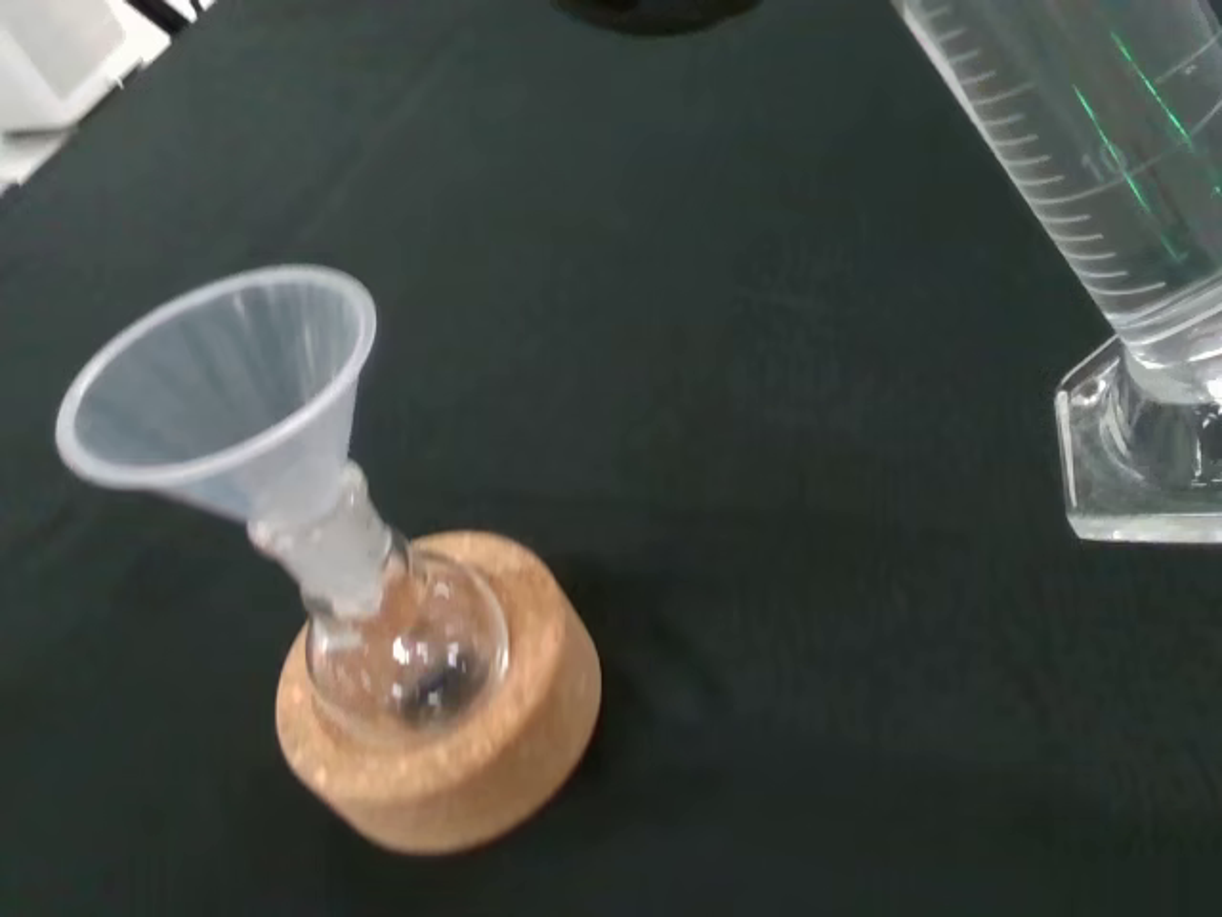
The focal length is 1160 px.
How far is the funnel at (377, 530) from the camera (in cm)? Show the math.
Actual size ≈ 10.8 cm
Endpoints: (149, 313), (506, 652)
Apparent size = √((506 - 149)² + (652 - 313)²) = 492 px
Depth = focal length · actual size / apparent size = 1160 · 10.8 / 492 = 25.5 cm
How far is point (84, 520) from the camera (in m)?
0.426
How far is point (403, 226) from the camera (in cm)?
49.5
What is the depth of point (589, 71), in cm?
53.4
